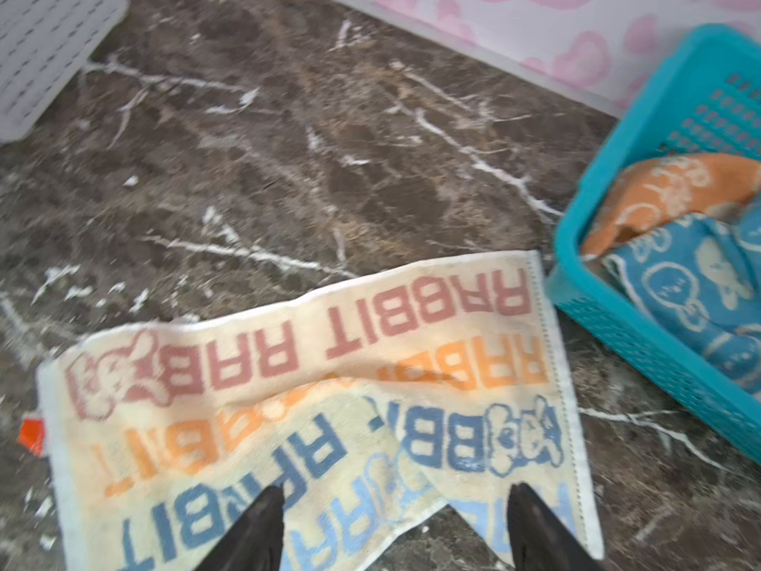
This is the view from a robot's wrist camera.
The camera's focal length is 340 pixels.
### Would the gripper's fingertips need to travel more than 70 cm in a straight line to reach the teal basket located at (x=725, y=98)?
nope

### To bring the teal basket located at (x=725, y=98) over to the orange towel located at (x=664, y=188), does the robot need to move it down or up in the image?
down

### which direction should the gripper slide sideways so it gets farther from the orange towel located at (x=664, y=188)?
left

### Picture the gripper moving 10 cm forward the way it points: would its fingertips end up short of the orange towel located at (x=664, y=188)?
yep

